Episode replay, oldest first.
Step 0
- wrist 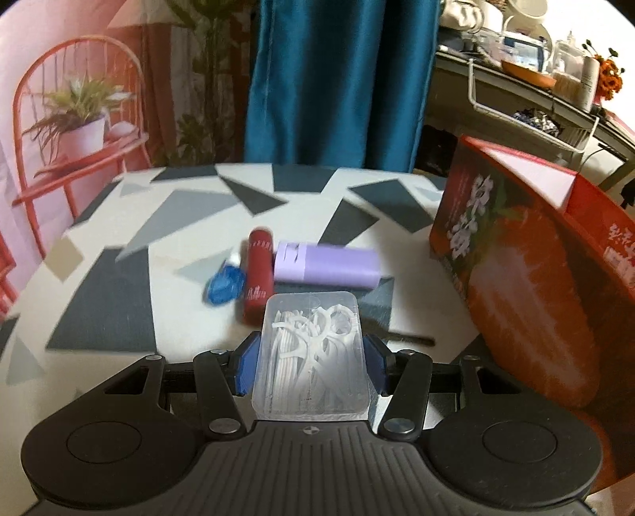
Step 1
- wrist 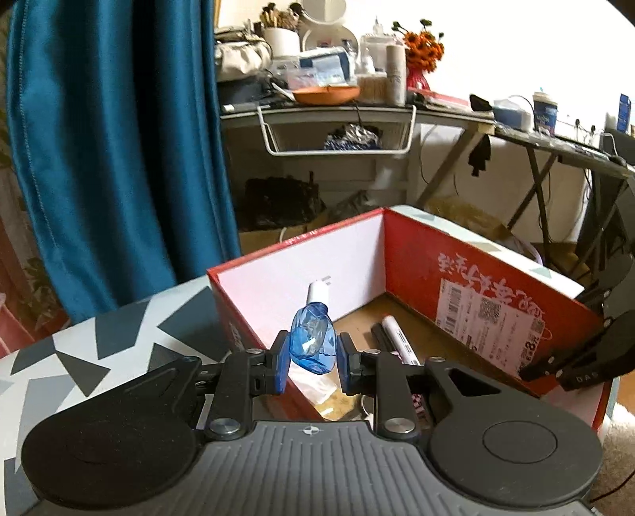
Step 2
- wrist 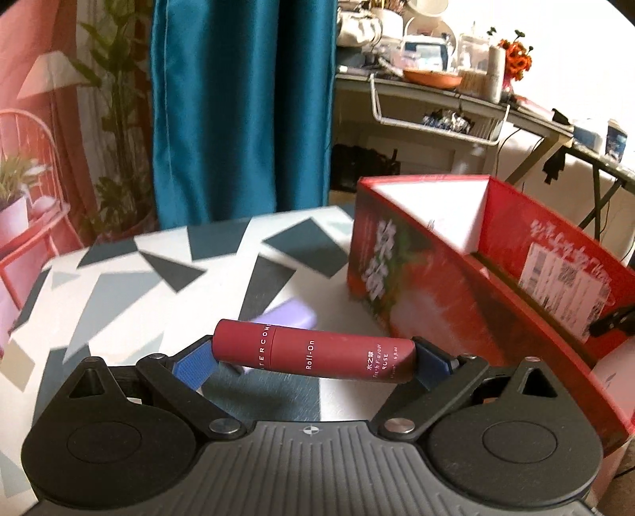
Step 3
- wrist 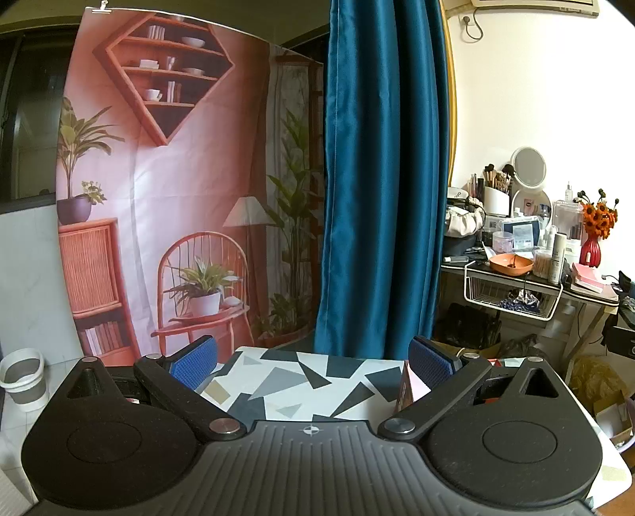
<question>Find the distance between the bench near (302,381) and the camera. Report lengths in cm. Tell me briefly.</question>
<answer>The bench near (302,381) is at a depth of 68.6 cm.</answer>
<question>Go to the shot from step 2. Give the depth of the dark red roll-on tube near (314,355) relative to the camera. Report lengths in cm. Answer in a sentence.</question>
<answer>The picture puts the dark red roll-on tube near (314,355) at a depth of 12.6 cm.</answer>
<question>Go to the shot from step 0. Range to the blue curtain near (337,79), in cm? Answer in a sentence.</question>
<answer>The range from the camera to the blue curtain near (337,79) is 36.8 cm.</answer>
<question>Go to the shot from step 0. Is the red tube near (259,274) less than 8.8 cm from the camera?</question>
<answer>nope</answer>
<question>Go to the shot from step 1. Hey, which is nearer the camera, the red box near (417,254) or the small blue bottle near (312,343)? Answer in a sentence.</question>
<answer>Out of the red box near (417,254) and the small blue bottle near (312,343), closest to the camera is the small blue bottle.</answer>
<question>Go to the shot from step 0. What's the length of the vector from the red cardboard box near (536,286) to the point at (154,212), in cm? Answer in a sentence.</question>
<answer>From the red cardboard box near (536,286) to the point at (154,212) it is 37.7 cm.</answer>
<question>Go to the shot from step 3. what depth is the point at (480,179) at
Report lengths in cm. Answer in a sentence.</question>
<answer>The camera is separated from the point at (480,179) by 107.6 cm.</answer>
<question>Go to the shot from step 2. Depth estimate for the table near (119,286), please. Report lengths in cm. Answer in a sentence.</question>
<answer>From where the picture was taken, the table near (119,286) is about 31.0 cm away.</answer>
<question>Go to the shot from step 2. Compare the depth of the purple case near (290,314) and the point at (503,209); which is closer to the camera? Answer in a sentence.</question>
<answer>Comparing the purple case near (290,314) with the point at (503,209), the nearer to the camera is the purple case near (290,314).</answer>
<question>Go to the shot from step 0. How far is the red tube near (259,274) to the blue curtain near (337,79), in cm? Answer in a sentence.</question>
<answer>The segment joining the red tube near (259,274) and the blue curtain near (337,79) has a length of 32.4 cm.</answer>
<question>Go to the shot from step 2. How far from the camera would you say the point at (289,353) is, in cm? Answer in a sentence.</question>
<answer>Relative to the camera, the point at (289,353) sits at a depth of 12.6 cm.</answer>
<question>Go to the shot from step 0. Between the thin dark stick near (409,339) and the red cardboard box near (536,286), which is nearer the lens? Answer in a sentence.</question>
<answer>The red cardboard box near (536,286) and the thin dark stick near (409,339) differ in depth, and the closer of them is the red cardboard box.</answer>
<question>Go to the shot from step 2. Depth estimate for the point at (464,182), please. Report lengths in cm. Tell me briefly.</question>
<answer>The depth at the point at (464,182) is 31.9 cm.</answer>
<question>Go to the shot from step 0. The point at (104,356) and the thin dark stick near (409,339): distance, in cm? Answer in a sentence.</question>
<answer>The estimated distance from the thin dark stick near (409,339) to the point at (104,356) is 22.4 cm.</answer>
